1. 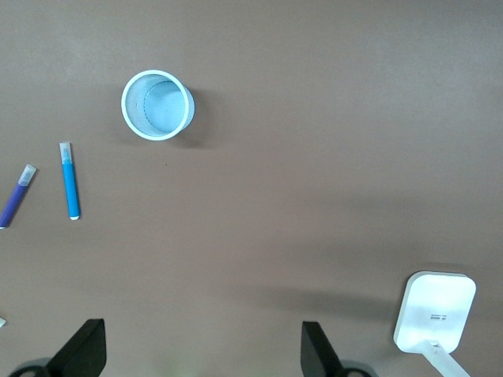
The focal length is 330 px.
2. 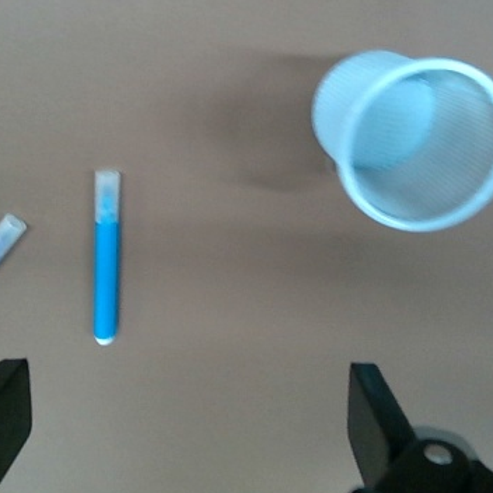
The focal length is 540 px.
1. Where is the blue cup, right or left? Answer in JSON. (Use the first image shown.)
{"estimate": "left"}
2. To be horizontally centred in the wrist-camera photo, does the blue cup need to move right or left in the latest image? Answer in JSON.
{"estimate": "left"}
